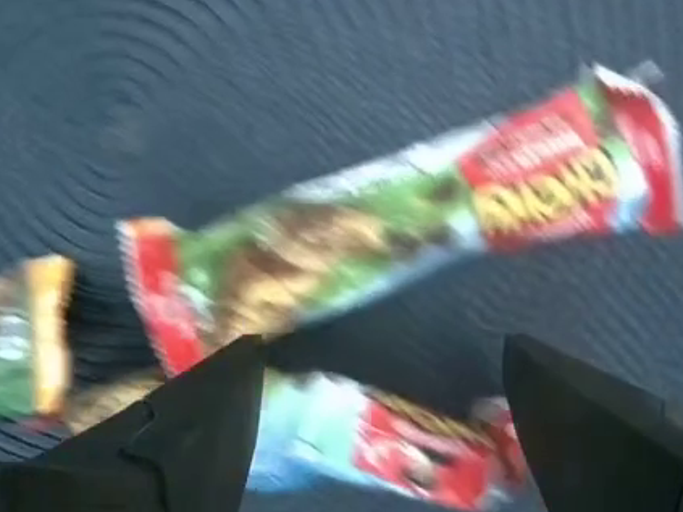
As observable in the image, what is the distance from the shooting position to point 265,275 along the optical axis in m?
0.126

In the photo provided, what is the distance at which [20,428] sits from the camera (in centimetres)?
15.4

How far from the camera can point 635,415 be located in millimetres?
70

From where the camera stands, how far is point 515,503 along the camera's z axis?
14.8cm

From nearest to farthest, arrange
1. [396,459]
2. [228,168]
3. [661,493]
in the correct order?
[661,493] → [396,459] → [228,168]

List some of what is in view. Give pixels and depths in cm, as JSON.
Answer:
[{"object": "blue-and-red bar", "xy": [380, 440], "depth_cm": 12.0}, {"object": "red-and-green bar", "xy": [414, 214], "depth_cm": 12.3}]

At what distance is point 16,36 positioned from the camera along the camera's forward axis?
0.457 feet

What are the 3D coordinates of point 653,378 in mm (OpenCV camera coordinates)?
(84, 33, 141)

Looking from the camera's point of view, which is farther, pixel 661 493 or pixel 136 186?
pixel 136 186

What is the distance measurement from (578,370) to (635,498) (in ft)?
0.078

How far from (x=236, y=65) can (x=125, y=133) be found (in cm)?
3.5

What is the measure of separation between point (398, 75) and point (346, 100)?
15mm

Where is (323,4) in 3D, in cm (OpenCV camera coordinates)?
(-0.5, -6.4, 13.4)

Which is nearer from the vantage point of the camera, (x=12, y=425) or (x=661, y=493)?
(x=661, y=493)

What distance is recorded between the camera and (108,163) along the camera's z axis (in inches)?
5.61

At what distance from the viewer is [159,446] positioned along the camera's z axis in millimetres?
61

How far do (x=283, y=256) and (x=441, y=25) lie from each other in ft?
0.231

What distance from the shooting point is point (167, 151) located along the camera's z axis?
0.141 metres
